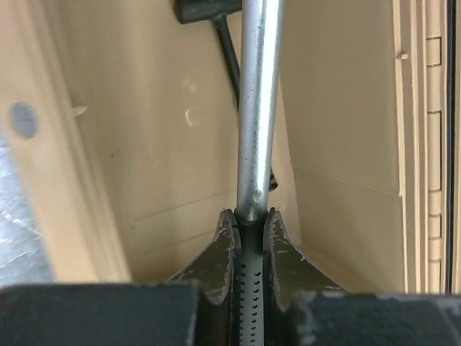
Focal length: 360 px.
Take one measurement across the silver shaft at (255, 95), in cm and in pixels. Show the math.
Physical size ≈ 1.1 cm
Opposite edges: (240, 95), (276, 97)
Apparent size = sqrt((276 - 240)^2 + (97 - 95)^2) = 36 px
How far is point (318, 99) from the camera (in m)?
0.32
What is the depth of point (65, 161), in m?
0.15
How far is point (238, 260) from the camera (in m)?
0.09
